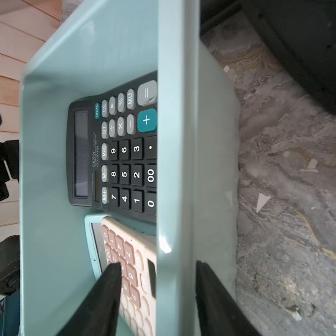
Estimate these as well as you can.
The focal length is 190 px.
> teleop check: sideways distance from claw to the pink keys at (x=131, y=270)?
From here, 26 mm left.
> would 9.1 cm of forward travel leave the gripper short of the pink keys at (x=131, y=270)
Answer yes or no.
no
